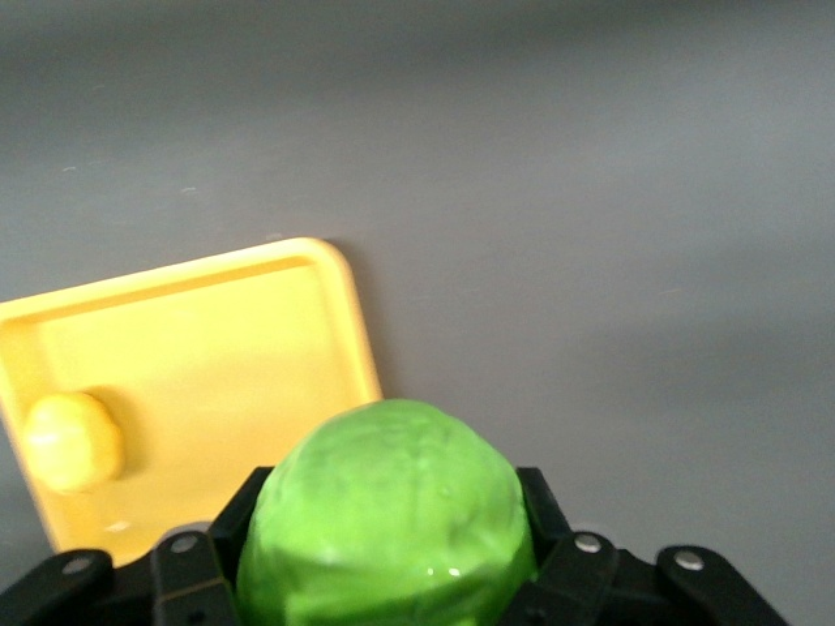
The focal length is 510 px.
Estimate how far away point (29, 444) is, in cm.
42.3
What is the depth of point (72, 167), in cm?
42.4
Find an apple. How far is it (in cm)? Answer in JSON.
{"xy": [388, 521], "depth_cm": 11.3}
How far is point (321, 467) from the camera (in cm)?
12.8
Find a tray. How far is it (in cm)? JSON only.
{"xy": [196, 352], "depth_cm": 44.8}
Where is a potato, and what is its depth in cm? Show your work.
Location: (71, 441)
Edge pixels: (57, 394), (84, 490)
Size in pixels = √((84 − 57)² + (490 − 394)²) = 100 px
Real size ≈ 8.5 cm
Depth = focal length × real size ÷ size in pixels = 510 × 8.5 ÷ 100 = 43.4 cm
